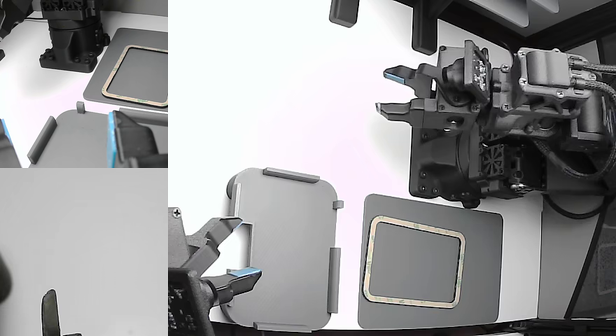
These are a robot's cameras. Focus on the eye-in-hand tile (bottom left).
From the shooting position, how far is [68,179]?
40.5 cm

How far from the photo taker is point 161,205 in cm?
38.4

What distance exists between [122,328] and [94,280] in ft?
0.149

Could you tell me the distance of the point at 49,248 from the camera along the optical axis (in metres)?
0.374

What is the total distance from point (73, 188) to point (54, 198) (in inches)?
0.77

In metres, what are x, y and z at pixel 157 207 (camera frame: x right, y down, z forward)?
(0.064, -0.039, 0.382)

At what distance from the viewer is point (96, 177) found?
402 mm

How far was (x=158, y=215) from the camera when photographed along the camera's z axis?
37.9 cm

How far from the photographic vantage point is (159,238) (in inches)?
14.54

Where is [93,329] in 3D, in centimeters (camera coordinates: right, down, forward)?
(0.7, 6.0, 34.0)

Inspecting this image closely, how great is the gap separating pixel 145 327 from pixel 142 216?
0.326 feet

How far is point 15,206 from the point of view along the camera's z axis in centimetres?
39.7

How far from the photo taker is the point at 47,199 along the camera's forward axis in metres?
0.397

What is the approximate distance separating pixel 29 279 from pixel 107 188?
0.358 feet

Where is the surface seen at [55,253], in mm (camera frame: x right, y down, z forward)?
(-24, 2, 372)

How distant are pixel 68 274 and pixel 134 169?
4.69 inches

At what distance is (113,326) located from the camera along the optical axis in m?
0.340

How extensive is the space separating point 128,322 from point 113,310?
1.5 centimetres
